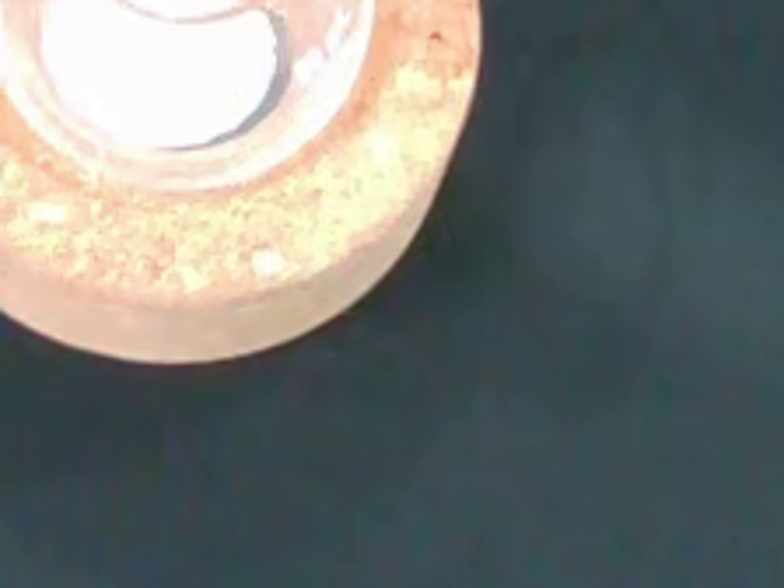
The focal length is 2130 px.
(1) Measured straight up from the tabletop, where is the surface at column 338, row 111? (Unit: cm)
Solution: Approximately 2.8 cm
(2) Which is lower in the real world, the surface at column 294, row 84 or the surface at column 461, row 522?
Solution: The surface at column 461, row 522
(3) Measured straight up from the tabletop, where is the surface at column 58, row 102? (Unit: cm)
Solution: Approximately 3.1 cm
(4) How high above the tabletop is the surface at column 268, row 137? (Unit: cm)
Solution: Approximately 2.8 cm
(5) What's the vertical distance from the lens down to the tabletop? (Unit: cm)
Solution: Approximately 27.9 cm
